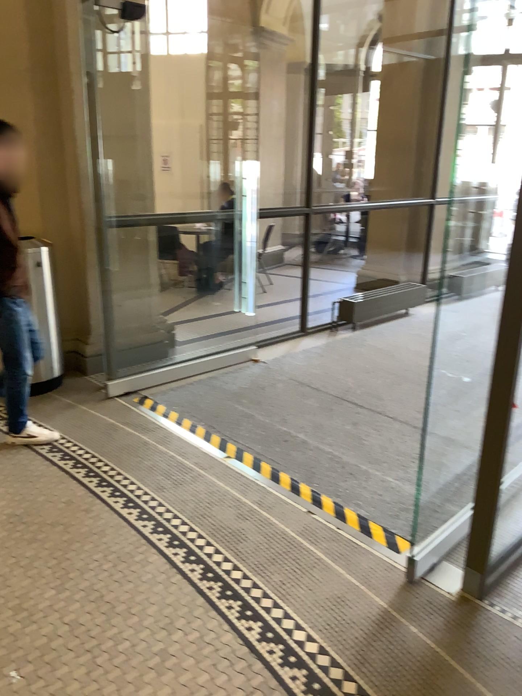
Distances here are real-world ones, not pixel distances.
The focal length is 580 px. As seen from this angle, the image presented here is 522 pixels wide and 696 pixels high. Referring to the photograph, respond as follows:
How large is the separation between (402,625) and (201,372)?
8.99ft

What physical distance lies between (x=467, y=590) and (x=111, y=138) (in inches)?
140

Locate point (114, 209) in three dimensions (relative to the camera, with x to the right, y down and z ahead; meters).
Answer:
(-1.07, -0.99, 4.18)

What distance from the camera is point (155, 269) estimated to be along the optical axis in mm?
4855

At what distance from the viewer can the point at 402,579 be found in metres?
2.23

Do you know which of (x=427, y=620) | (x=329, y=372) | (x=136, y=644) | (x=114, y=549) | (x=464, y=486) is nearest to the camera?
(x=136, y=644)

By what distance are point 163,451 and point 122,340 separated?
63.7 inches

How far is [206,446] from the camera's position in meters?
3.26

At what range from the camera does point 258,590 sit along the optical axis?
217cm

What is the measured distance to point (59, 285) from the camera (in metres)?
4.32

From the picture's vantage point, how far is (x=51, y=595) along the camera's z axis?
212 cm

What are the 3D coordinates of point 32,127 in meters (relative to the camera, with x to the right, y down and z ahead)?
(-1.59, -1.51, 4.02)

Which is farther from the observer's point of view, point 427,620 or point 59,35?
point 59,35

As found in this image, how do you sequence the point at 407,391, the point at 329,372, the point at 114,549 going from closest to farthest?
the point at 114,549, the point at 407,391, the point at 329,372

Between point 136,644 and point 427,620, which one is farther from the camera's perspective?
point 427,620

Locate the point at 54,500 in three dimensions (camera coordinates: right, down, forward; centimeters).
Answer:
(-97, 72, 272)

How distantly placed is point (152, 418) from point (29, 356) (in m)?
0.83

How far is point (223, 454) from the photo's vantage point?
10.4 feet

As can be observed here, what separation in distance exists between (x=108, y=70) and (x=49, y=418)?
2.36 meters

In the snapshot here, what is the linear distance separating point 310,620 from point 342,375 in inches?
98.8

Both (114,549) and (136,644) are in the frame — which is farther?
(114,549)

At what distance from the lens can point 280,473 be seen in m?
2.98

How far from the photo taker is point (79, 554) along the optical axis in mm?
2348
